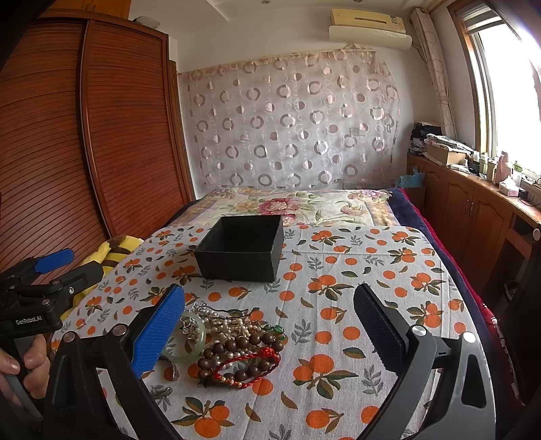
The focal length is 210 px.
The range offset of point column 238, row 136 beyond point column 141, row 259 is 1.687 m.
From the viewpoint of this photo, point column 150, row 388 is 0.158 m away.
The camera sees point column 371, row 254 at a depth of 0.340 m.
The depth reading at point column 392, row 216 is 1.039 m.
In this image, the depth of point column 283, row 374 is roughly 0.180 m.
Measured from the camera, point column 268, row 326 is 0.236 m away.
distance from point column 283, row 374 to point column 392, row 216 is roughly 1.121 m
